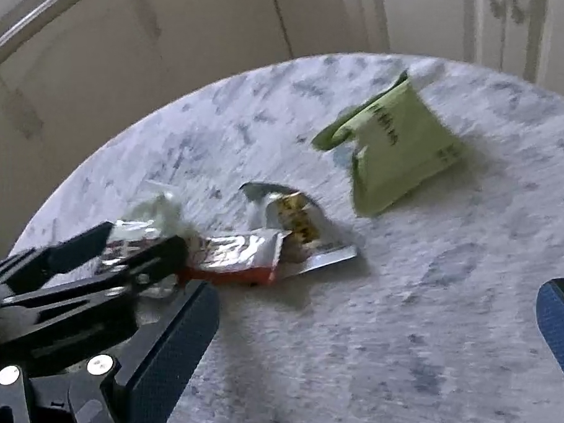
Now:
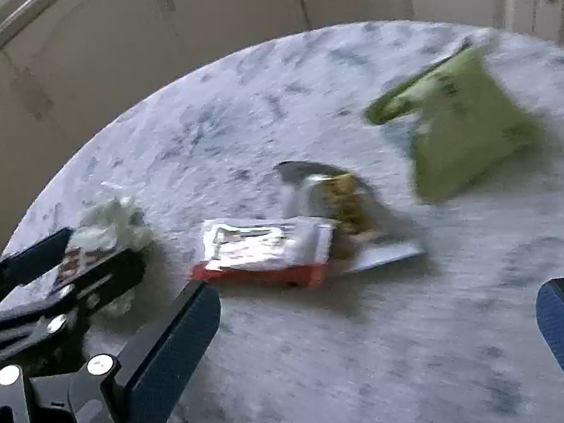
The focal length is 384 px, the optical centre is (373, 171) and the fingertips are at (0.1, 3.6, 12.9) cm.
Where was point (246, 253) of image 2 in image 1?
[218, 258]
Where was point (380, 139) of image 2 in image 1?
[330, 162]
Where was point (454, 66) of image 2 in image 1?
[390, 98]
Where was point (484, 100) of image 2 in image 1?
[418, 126]
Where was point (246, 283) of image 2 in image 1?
[217, 283]
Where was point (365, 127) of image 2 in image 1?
[319, 152]
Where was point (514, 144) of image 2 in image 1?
[446, 163]
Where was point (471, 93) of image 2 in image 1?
[404, 122]
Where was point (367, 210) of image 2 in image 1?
[314, 222]
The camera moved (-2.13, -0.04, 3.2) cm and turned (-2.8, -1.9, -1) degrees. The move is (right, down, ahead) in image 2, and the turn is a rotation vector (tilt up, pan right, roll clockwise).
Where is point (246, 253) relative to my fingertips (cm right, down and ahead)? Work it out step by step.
Match in image 1: (218, 258)
Lens distortion: too large to triangulate
Estimated depth ≈ 15.8 cm
Right of the camera ≈ -5.5 cm
Down from the camera ≈ 3.5 cm
From the fingertips = (right, down, depth) - fingertips = (-5.5, 3.5, 15.8) - (0.1, 3.6, 12.9) = (-5.6, -0.1, 2.9) cm
Is that point where the fingertips would close? no
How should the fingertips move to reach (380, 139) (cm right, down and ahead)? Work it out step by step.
Match in image 1: (330, 162)
Lens distortion: small
Without the rotation = (330, 162) rotated by (2.8, 1.9, 1) degrees = (343, 143)
Shift in x = 343 - 380 = -37 px
Pixels from centre = 343 - 373 = -30 px
Depth = (focal length * move right - pixels from centre * move ahead) / shift = (384 * (-2.13) - (-30) * 3.2) / (-37) = (-817.92 - (-96)) / (-37) = -721.92 / (-37) = 19.5 cm
Right of the camera = (x - centre x) * depth / focal length = (380 - 373) * 19.5 / 384 = 0.4 cm
Down from the camera = (y - centre y) * depth / focal length = (139 - 171) * 19.5 / 384 = -1.6 cm
From the fingertips = (right, down, depth) - fingertips = (0.4, -1.6, 19.5) - (0.1, 3.6, 12.9) = (0.3, -5.2, 6.6) cm
Is that point where the fingertips would close? no
